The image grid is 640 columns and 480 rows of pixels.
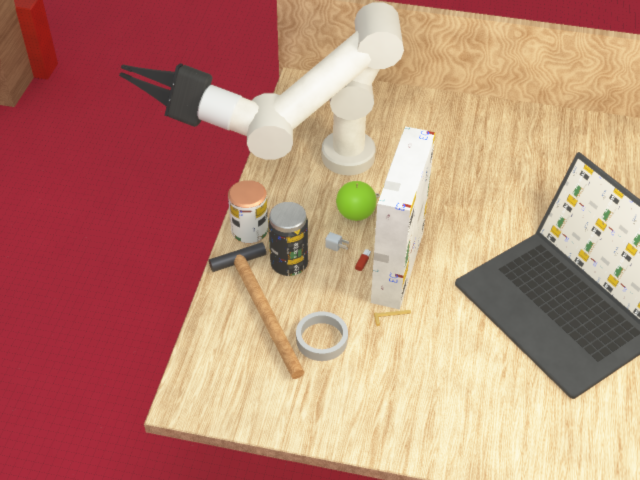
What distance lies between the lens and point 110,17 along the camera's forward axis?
3.554 meters

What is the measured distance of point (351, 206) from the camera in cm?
194.7

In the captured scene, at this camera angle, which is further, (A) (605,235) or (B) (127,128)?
(B) (127,128)

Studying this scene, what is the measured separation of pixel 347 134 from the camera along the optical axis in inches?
79.82

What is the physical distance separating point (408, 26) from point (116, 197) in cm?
117.0

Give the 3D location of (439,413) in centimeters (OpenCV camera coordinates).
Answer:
(20.5, 29.8, 169.6)

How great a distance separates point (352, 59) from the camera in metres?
1.857

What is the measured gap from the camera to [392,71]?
7.442 feet

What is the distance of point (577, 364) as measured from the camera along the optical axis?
1.751 m

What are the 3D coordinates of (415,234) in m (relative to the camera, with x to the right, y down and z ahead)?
(0.177, -0.010, 1.824)

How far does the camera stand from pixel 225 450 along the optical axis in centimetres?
237.9

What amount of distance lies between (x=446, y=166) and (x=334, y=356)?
0.555 m

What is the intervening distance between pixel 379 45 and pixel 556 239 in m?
0.510

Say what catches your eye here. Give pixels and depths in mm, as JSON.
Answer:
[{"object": "box", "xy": [401, 217], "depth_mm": 1664}]

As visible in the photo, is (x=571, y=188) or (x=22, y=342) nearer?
(x=571, y=188)

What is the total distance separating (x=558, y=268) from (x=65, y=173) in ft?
5.532

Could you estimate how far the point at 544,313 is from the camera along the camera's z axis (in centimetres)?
182.7

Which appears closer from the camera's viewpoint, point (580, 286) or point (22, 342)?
point (580, 286)
